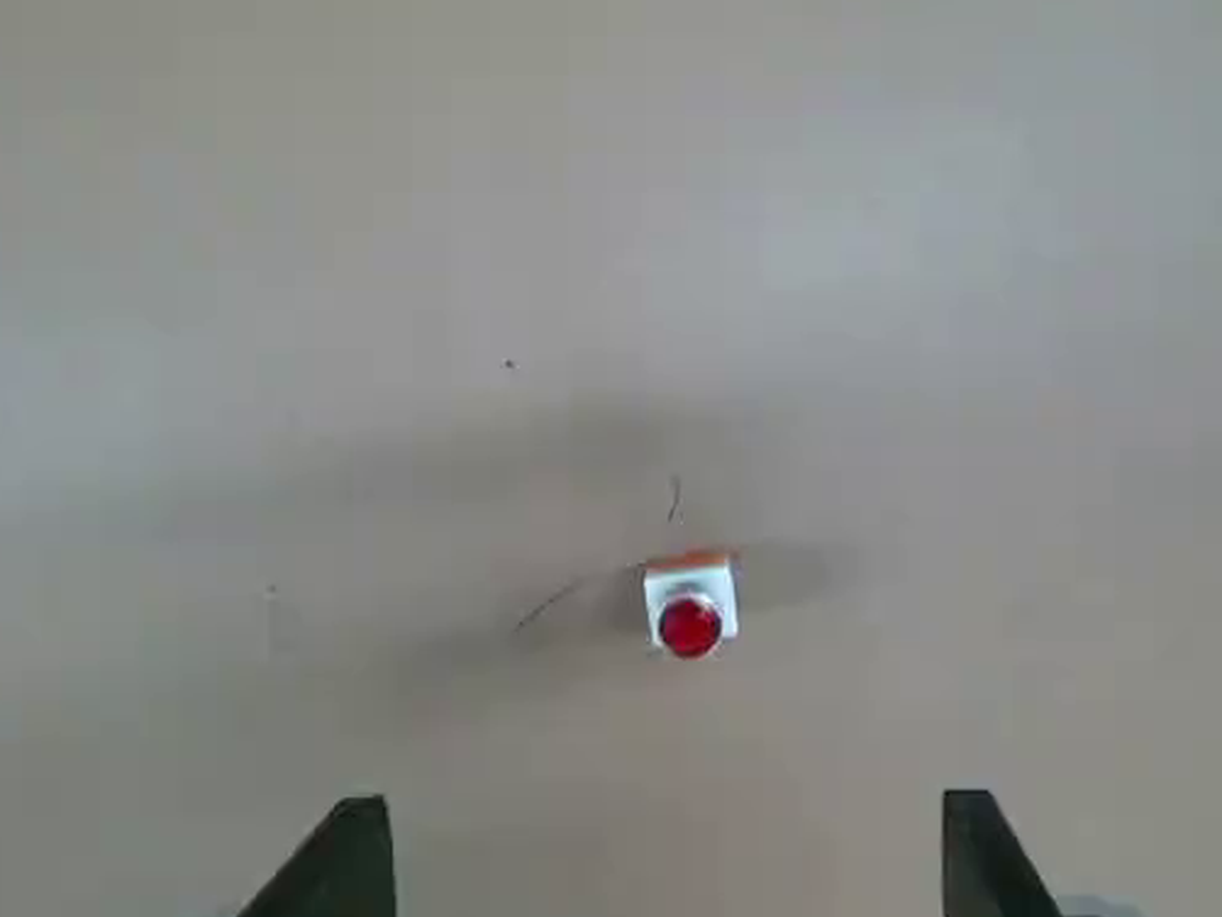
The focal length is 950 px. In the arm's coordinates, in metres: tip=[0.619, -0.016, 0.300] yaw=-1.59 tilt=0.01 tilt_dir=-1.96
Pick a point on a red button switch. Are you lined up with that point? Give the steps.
Red button switch: at (689, 608)
Spot straight below the gripper: (707, 511)
Offset right in the picture ≈ -0.006 m
Offset up in the picture ≈ -0.026 m
Picture right, in the arm's axes = (cos(yaw), sin(yaw)) = (cos(-1.59), sin(-1.59)) = (-0.019, -1.000)
Picture up, in the arm's axes = (-sin(yaw), cos(yaw)) = (1.000, -0.019)
Move = offset right · picture right + offset up · picture up = -0.006 · (-0.019, -1.000) + (-0.026) · (1.000, -0.019) = (-0.026, 0.006) m
Goal = tip + move = (0.619, -0.016) + (-0.026, 0.006) = (0.593, -0.010) m
Length of the move = √((-0.026)² + 0.006²) = 0.027 m
Lined up (within 0.02 m)? 0.027 ≥ 0.02, so no
